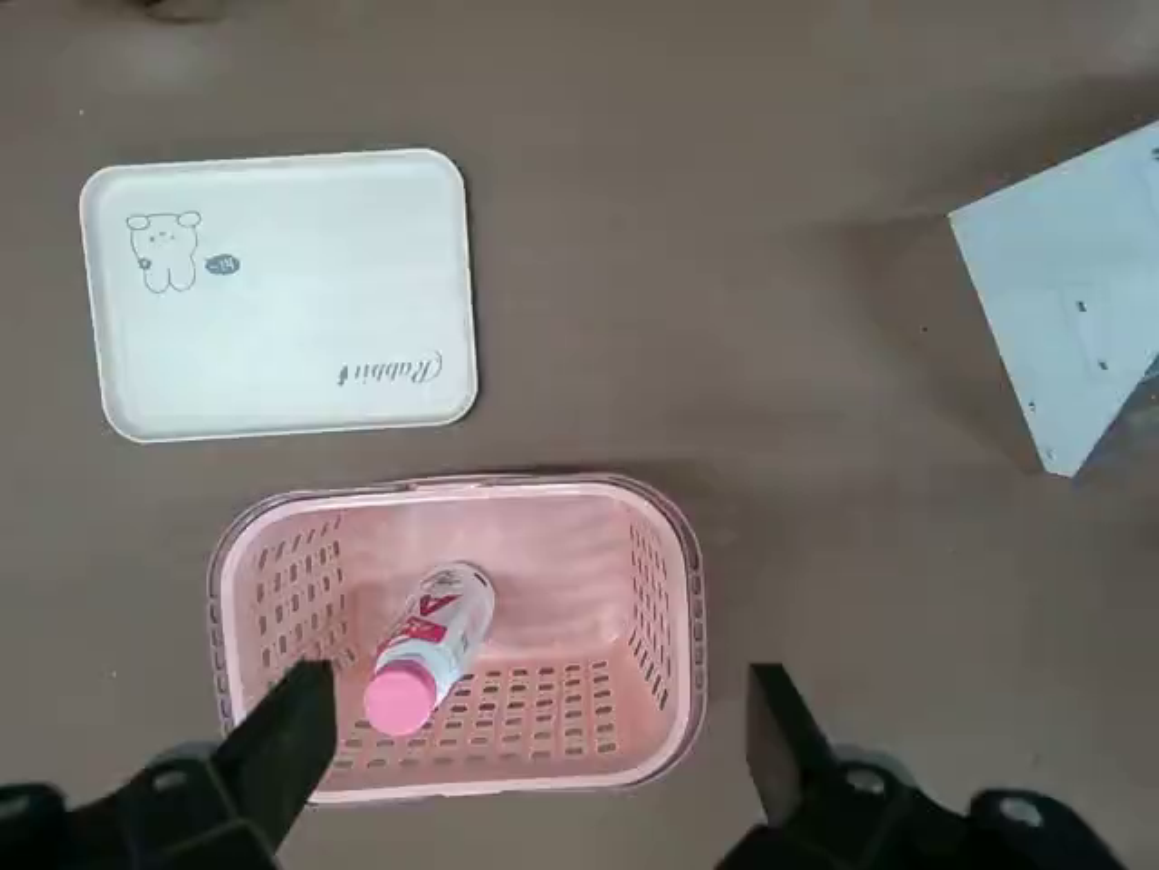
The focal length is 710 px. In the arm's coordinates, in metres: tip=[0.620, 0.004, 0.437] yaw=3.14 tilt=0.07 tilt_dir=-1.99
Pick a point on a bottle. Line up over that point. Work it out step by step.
Bottle: at (428, 651)
Going straight down, the gripper lands at: (566, 473)
Error right in the image ≈ -0.082 m
Error up in the image ≈ -0.090 m
Image right, in the arm's axes = (cos(yaw), sin(yaw)) = (cos(3.14), sin(3.14)) = (-1.000, 0.002)
Image up, in the arm's axes = (-sin(yaw), cos(yaw)) = (-0.002, -1.000)
Move = error right × image right + error up × image up = -0.082 × (-1.000, 0.002) + (-0.090) × (-0.002, -1.000) = (0.082, 0.090) m
New position = tip + move = (0.620, 0.004) + (0.082, 0.090) = (0.702, 0.094) m
Length of the move = √(0.082² + 0.090²) = 0.122 m
Lined up already (within 0.02 m)? 0.122 ≥ 0.02, so no
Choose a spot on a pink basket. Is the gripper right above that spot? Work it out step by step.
Pink basket: at (582, 696)
Going straight down, the gripper lands at: (566, 473)
Error right in the image ≈ 0.011 m
Error up in the image ≈ -0.164 m
Image right, in the arm's axes = (cos(yaw), sin(yaw)) = (cos(3.14), sin(3.14)) = (-1.000, 0.002)
Image up, in the arm's axes = (-sin(yaw), cos(yaw)) = (-0.002, -1.000)
Move = error right × image right + error up × image up = 0.011 × (-1.000, 0.002) + (-0.164) × (-0.002, -1.000) = (-0.011, 0.164) m
New position = tip + move = (0.620, 0.004) + (-0.011, 0.164) = (0.609, 0.168) m
Length of the move = √((-0.011)² + 0.164²) = 0.164 m
Lined up (within 0.02 m)? 0.164 ≥ 0.02, so no
